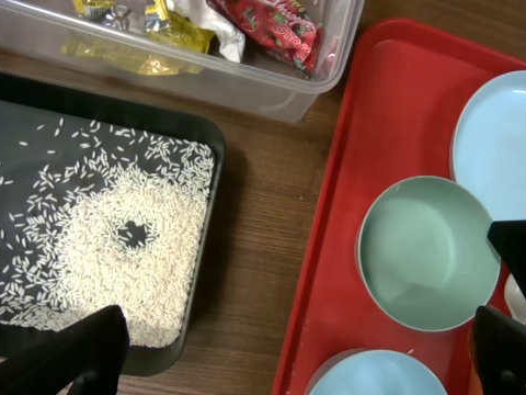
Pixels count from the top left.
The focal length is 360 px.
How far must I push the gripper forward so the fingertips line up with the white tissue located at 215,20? 246 millimetres from the fingertips.
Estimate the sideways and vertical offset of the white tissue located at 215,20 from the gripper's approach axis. Shift 69 millimetres left and 76 millimetres up.
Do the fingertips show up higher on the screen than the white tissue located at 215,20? No.
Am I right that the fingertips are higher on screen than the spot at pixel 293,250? No.
